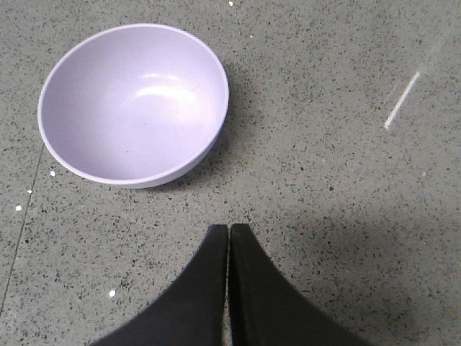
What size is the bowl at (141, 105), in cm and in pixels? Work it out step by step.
Physical size ≈ 13.3 cm
Endpoints: (43, 87), (223, 121)
Apparent size = √((223 − 43)² + (121 − 87)²) = 183 px
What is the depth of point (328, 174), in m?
0.29
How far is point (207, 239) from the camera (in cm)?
10.3
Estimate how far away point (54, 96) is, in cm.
26.3
